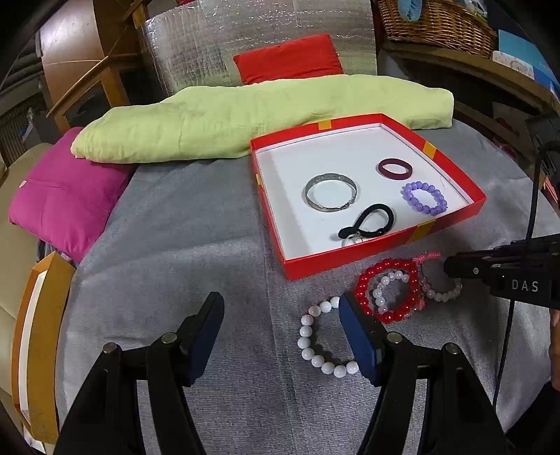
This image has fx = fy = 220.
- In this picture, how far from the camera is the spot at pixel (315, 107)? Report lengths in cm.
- 34.2cm
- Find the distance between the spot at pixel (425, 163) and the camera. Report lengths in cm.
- 25.8cm
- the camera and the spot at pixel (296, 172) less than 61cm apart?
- yep
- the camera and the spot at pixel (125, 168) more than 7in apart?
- yep
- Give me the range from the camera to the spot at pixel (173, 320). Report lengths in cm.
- 17.9cm
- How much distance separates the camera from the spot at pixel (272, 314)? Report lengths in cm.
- 17.1cm
